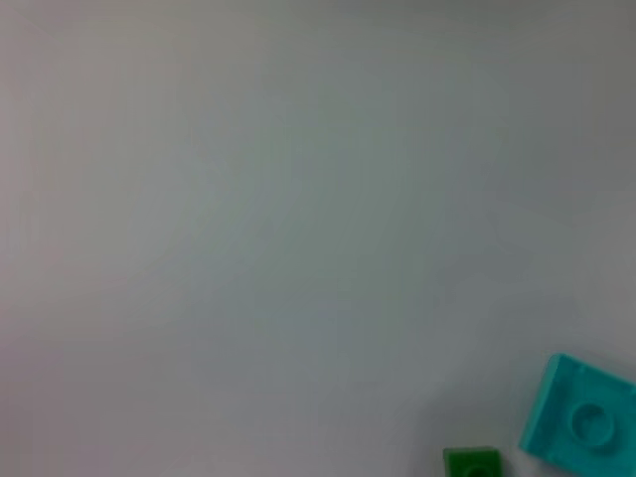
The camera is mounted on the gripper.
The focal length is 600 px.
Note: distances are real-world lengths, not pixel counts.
Distance, the spot at (206, 364) to the spot at (164, 258)?

Around 4.0 cm

Can you tell how far the spot at (403, 114) is from the camera?

Around 21.9 cm

Give me the range from the camera to the spot at (164, 258).

Around 21.4 cm

how far is it the spot at (403, 114) to the spot at (387, 21)

Around 3.8 cm

Estimate the camera's range to the spot at (514, 122).

Around 21.6 cm

depth of the spot at (387, 21)

Around 22.7 cm

Compute the norm of the vector from the spot at (403, 406) to the spot at (514, 122).

Around 10.7 cm

How much distance separates the camera from the spot at (206, 364)?

Around 20.5 cm

